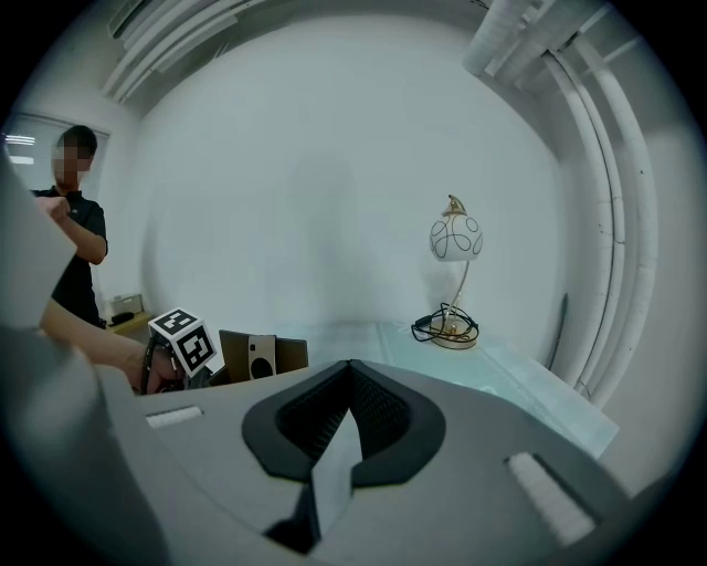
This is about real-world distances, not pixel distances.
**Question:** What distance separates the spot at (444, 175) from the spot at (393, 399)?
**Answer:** The real-world distance between the spot at (444, 175) and the spot at (393, 399) is approximately 71.7 centimetres.

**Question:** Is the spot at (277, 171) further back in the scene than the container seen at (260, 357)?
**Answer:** yes

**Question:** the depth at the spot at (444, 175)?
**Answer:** In this image, the depth of the spot at (444, 175) is roughly 51.8 centimetres.

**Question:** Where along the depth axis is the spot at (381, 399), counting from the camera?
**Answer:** From the lens, the spot at (381, 399) is about 6.8 centimetres away.

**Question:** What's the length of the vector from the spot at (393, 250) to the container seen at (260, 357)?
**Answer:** The container seen at (260, 357) lies at a distance from the spot at (393, 250) of about 51.9 centimetres.

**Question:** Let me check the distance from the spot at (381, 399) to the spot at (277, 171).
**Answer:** The actual distance between the spot at (381, 399) and the spot at (277, 171) is close to 75.3 centimetres.

